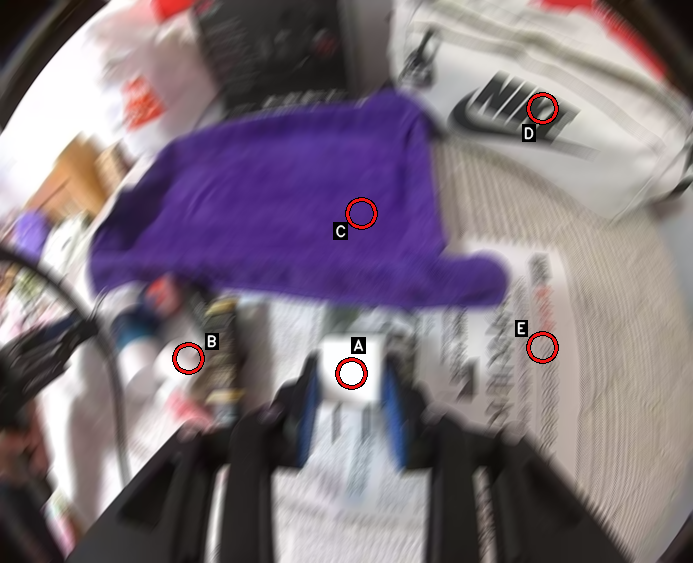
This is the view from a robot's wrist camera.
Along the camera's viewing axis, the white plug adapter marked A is 4.1 inches out.
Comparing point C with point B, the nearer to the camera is point B.
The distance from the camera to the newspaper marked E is 5.3 inches.
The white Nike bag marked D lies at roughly 5.6 inches from the camera.
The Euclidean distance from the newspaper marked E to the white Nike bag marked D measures 7.8 inches.
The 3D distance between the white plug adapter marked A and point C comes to 5.3 inches.
